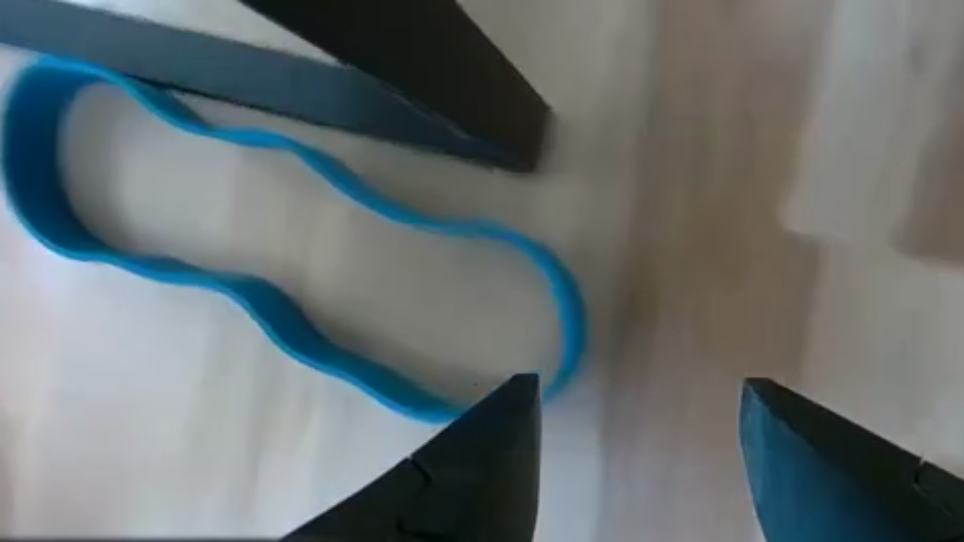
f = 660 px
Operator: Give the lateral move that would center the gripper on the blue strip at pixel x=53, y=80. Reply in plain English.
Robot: 5.6 in left to line up with the blue strip at pixel x=53, y=80.
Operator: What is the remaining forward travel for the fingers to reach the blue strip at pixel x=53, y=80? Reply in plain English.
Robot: Still 3.0 in.
